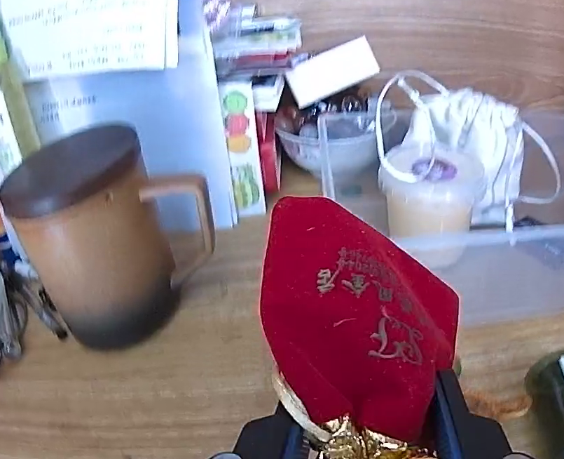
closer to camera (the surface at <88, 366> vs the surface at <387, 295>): The surface at <387, 295>
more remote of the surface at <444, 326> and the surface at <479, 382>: The surface at <479, 382>
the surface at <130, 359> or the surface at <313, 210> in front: The surface at <313, 210>
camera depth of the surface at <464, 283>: 0.207 metres
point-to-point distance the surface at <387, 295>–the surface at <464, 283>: 0.122 metres
